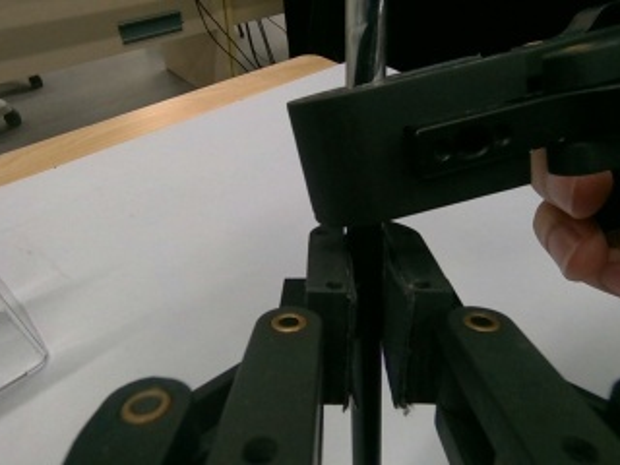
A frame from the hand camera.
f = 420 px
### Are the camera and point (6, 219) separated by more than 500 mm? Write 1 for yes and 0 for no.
0

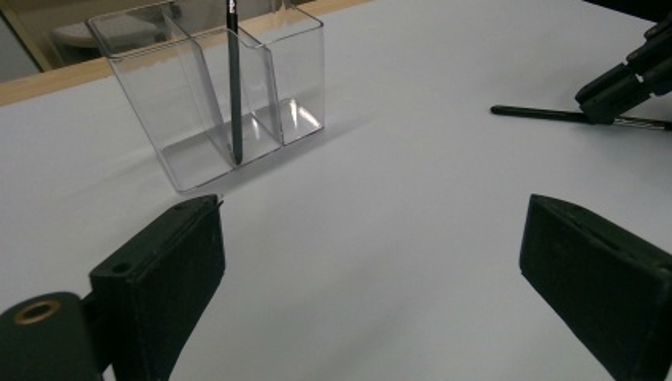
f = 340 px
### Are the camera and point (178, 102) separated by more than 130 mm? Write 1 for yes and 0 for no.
1

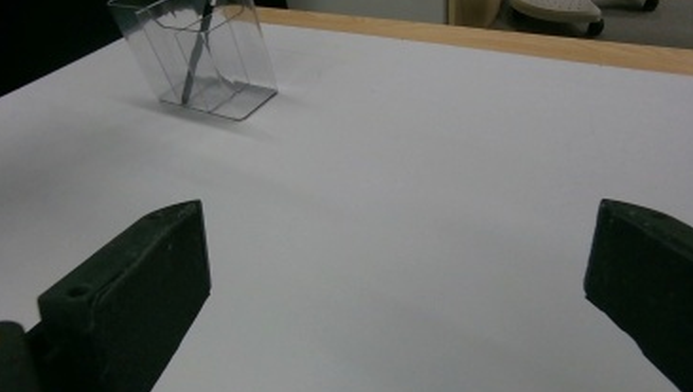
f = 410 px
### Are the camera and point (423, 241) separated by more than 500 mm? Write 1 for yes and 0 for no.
0

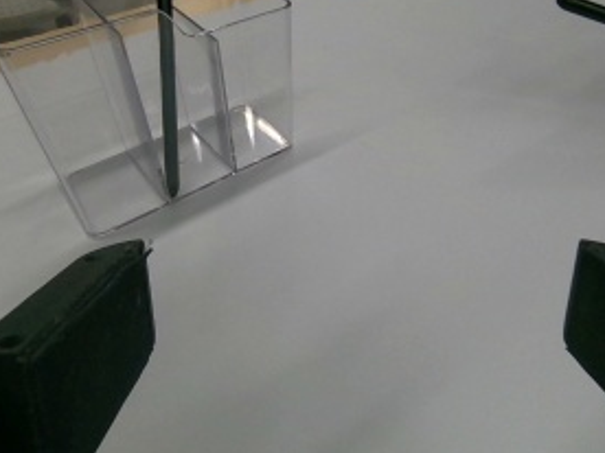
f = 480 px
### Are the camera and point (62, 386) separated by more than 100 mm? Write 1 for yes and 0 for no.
0

